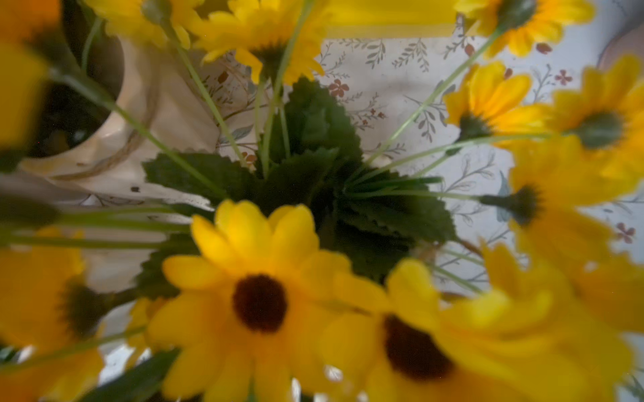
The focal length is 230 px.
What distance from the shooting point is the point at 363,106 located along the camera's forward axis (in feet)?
0.581

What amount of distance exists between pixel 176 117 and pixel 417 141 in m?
0.163

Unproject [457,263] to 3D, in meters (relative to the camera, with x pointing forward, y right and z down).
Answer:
(0.163, 0.105, 0.045)

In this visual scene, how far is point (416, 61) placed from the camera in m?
0.181

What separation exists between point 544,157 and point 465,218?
9.9 cm

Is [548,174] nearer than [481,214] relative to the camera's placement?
Yes

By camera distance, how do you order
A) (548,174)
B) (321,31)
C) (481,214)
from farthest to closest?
1. (481,214)
2. (321,31)
3. (548,174)

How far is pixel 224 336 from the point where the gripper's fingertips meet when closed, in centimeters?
5.1

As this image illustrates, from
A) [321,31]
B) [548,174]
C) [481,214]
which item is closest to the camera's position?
[548,174]

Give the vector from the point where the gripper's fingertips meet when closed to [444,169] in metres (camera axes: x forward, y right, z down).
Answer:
(0.076, 0.100, -0.070)

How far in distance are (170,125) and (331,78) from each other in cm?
12.0

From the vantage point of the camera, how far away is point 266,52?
3.60 inches

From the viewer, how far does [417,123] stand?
0.175m

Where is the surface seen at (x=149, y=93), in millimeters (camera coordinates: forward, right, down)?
(105, -76, -45)

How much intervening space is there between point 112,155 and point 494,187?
236mm

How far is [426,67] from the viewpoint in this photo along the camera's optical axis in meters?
0.180

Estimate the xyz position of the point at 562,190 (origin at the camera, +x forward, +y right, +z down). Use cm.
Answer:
(7.2, 8.0, -0.2)

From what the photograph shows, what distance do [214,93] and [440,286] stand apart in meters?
0.218

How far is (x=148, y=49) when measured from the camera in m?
0.106

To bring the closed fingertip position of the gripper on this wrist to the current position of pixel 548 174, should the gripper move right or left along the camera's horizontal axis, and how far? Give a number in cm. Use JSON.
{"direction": "right", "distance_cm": 7.8}

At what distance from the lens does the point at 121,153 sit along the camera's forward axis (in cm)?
10.4

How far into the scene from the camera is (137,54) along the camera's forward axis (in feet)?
0.328

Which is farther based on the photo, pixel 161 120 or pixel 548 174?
pixel 161 120

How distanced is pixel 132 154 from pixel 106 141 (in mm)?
12

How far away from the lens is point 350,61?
18.1cm

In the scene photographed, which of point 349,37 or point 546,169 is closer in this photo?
point 546,169

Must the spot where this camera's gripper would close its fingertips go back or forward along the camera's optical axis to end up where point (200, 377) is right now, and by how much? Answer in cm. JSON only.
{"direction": "back", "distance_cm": 4.7}
